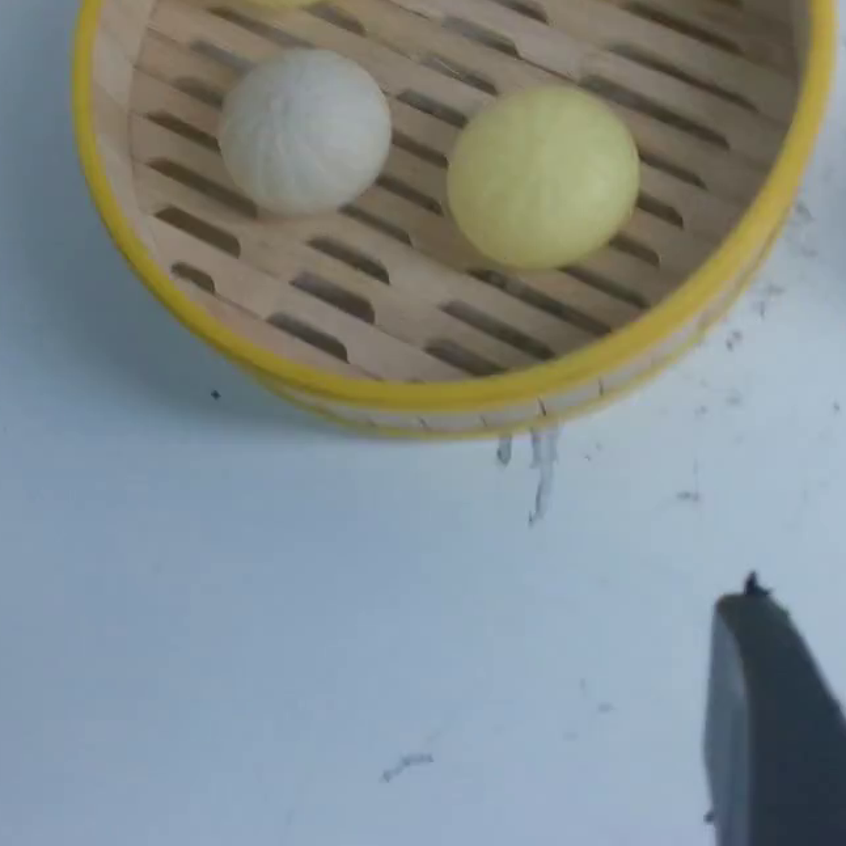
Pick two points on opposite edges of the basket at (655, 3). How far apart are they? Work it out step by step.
Physical span: about 21.3 cm
Edge pixels: (84, 169), (802, 169)
Span in the image = 802 - 84 = 718 px
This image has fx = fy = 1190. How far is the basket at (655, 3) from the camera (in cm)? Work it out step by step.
Distance from the camera = focal length * physical span / span in the image = 1190 * 21.3 / 718 = 35.3 cm
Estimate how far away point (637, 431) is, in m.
0.38
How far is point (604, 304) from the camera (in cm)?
35.6
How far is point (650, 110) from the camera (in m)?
0.36
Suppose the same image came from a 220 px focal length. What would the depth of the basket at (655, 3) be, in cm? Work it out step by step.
Distance from the camera = focal length * physical span / span in the image = 220 * 21.3 / 718 = 6.5 cm
